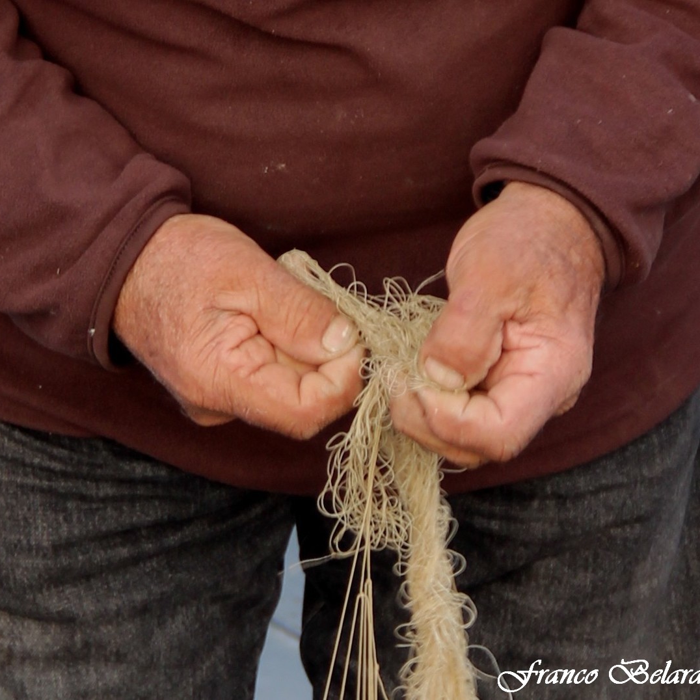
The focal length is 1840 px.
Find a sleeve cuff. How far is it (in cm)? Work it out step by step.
Position in the image: (116, 279)
Endpoints: (95, 359), (160, 199)
Size in pixels = sqrt((160 - 95)^2 + (359 - 199)^2) = 173 px
Actual size: about 7.7 cm
Distance = focal length * actual size / size in pixels = 1840 * 7.7 / 173 = 81.9 cm
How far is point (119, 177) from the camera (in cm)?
82.7
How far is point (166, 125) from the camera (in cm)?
87.5
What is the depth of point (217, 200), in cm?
88.3
